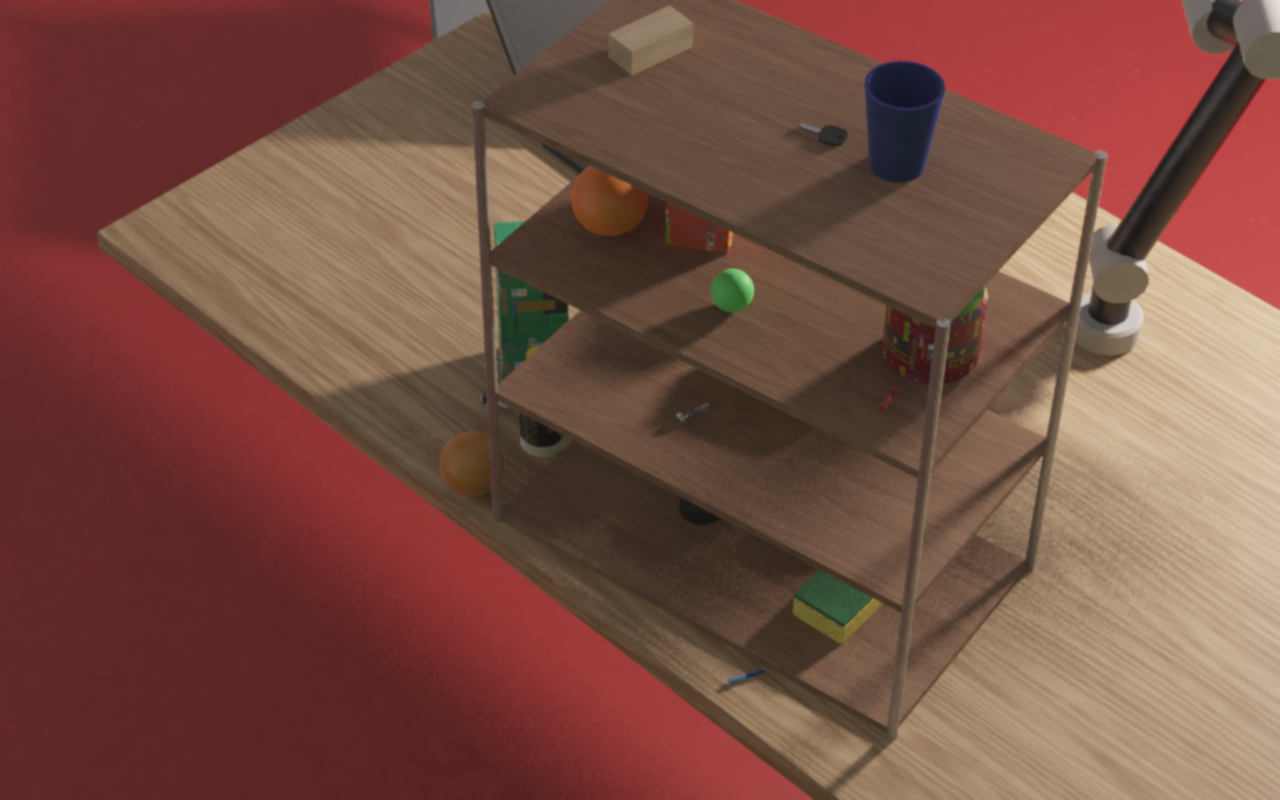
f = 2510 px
If I drew a straight line from the key at (828, 134) to point (918, 637), how long would it be?
Answer: 0.57 m
Where along the depth axis is the key at (828, 134), counting from the camera?
Answer: 2.24 m
Compute the norm of the vector from the ball at (732, 290) to the bolt at (689, 414).
Answer: 0.21 m
What's the distance to the bolt at (689, 414) from the camera position?
Answer: 2.49 m
hey which is further back, the ball at (732, 290) or point (38, 289)
Answer: Point (38, 289)
